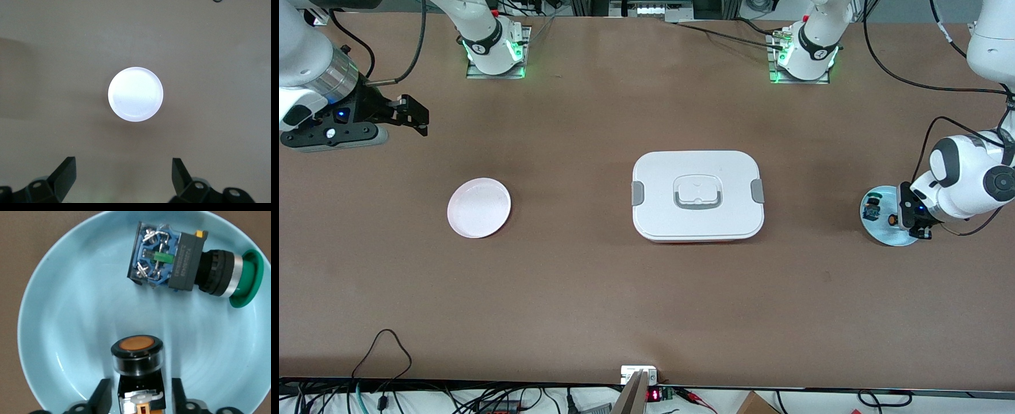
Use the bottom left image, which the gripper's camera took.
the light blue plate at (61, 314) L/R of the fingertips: left
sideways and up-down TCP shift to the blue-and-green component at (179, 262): 2.5 cm right, then 9.5 cm up
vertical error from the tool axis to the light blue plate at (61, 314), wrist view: 6.1 cm up
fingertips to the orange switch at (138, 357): 4.9 cm
